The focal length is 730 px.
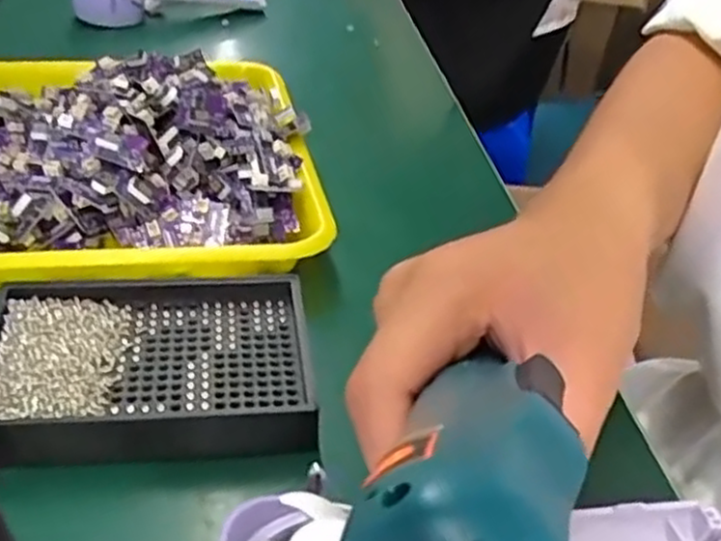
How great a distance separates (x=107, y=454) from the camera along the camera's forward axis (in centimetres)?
27.5

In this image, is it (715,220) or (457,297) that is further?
(715,220)

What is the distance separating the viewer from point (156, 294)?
0.341 meters

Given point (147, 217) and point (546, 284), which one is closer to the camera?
point (546, 284)

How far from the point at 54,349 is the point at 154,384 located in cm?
4.6

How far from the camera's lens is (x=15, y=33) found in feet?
2.555

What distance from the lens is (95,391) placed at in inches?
11.35

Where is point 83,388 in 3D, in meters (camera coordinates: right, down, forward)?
(-0.112, 0.048, 0.288)

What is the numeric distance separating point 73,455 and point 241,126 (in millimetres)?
232

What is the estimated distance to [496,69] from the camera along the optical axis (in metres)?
1.061

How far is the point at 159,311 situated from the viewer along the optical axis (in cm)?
33.5

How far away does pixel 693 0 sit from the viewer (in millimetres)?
403

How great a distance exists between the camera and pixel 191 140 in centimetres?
43.3

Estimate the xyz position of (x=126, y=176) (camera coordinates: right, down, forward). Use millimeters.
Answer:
(-125, -49, 389)

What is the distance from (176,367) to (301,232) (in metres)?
0.111

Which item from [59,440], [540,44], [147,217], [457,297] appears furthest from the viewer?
[540,44]

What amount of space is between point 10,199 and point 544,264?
0.960ft

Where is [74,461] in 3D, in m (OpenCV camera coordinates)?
(-0.111, 0.074, 0.273)

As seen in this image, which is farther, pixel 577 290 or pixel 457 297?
pixel 577 290

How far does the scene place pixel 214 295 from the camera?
34.4cm

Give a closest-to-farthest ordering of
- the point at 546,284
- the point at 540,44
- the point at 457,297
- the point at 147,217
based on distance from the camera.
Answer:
1. the point at 457,297
2. the point at 546,284
3. the point at 147,217
4. the point at 540,44

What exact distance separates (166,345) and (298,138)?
0.186 metres

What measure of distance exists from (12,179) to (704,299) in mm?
350
